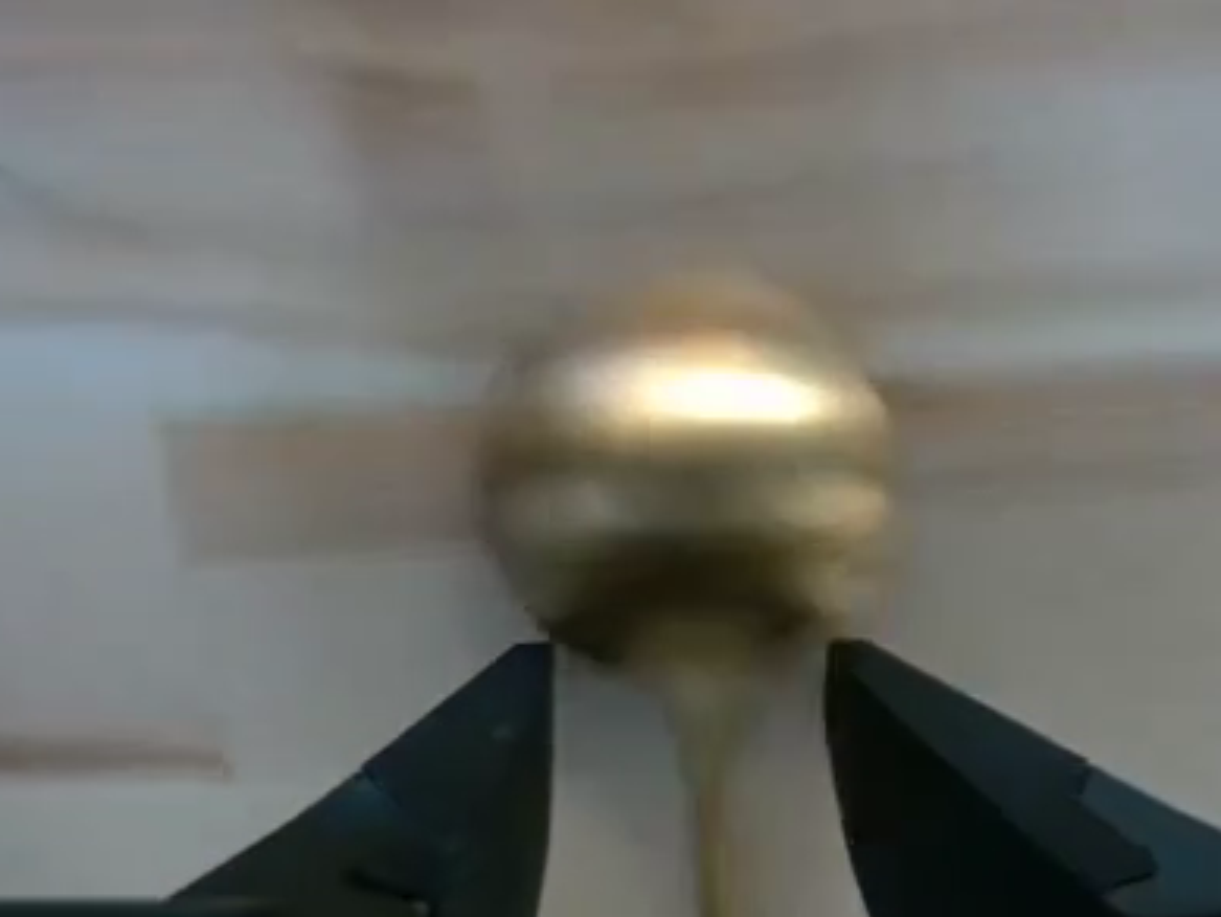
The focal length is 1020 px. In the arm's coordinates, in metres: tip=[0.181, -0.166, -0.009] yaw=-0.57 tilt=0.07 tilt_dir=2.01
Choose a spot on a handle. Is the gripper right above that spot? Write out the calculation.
Handle: at (720, 865)
Spot straight below the gripper: (700, 691)
Error right in the picture: about 0.003 m
Error up in the picture: about -0.024 m
Picture right, in the arm's axes = (cos(yaw), sin(yaw)) = (cos(-0.57), sin(-0.57)) = (0.842, -0.540)
Picture up, in the arm's axes = (-sin(yaw), cos(yaw)) = (0.540, 0.842)
Move = error right * picture right + error up * picture up = 0.003 * (0.842, -0.540) + (-0.024) * (0.540, 0.842) = (-0.010, -0.022) m
Target = tip + move = (0.181, -0.166) + (-0.010, -0.022) = (0.171, -0.188) m
Length of the move = sqrt((-0.010)^2 + (-0.022)^2) = 0.024 m
Lined up (within 0.02 m)? 0.024 >= 0.02, so no
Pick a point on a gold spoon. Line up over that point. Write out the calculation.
Gold spoon: at (688, 460)
Spot straight below the gripper: (700, 691)
Error right in the picture: about -0.002 m
Error up in the picture: about 0.027 m
Picture right, in the arm's axes = (cos(yaw), sin(yaw)) = (cos(-0.57), sin(-0.57)) = (0.842, -0.540)
Picture up, in the arm's axes = (-sin(yaw), cos(yaw)) = (0.540, 0.842)
Move = error right * picture right + error up * picture up = -0.002 * (0.842, -0.540) + 0.027 * (0.540, 0.842) = (0.013, 0.024) m
Target = tip + move = (0.181, -0.166) + (0.013, 0.024) = (0.194, -0.142) m
Length of the move = sqrt(0.013^2 + 0.024^2) = 0.027 m
Lined up to begin with (within 0.02 m)? 0.027 >= 0.02, so no
